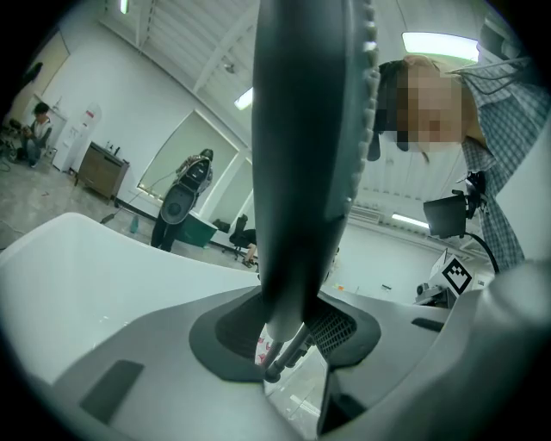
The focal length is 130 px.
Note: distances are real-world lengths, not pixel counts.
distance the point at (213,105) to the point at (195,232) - 2.84 meters
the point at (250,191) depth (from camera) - 3.95 meters
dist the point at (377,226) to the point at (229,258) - 4.15 meters
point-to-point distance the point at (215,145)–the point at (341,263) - 4.91 meters
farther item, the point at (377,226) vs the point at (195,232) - The point at (377,226)
